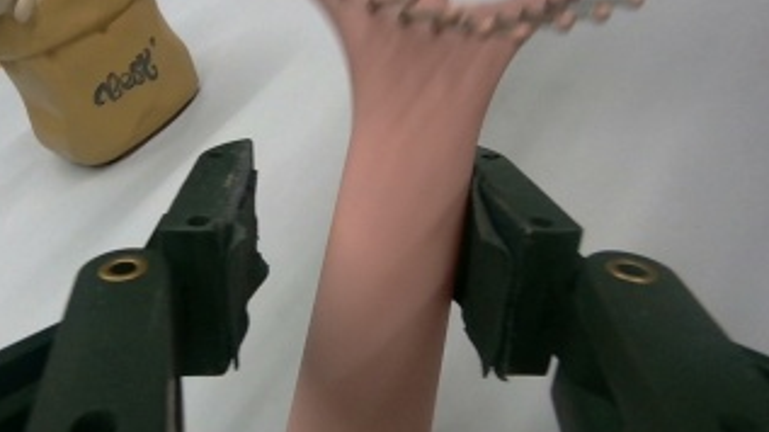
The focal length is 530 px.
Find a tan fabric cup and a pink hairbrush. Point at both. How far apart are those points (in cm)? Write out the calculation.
Tan fabric cup: pixel (95, 59), depth ≈ 22.2 cm
Pink hairbrush: pixel (433, 40), depth ≈ 8.5 cm
Offset across the image ≈ 11.7 cm
Depth offset = 22.2 - 8.5 = 13.7 cm
Straight-line distance = √(offset across the image² + depth offset²) = √(11.7² + 13.7²) = 18.0 cm
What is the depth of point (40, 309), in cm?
20.1
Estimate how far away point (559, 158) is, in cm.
17.6
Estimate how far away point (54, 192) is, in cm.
25.3
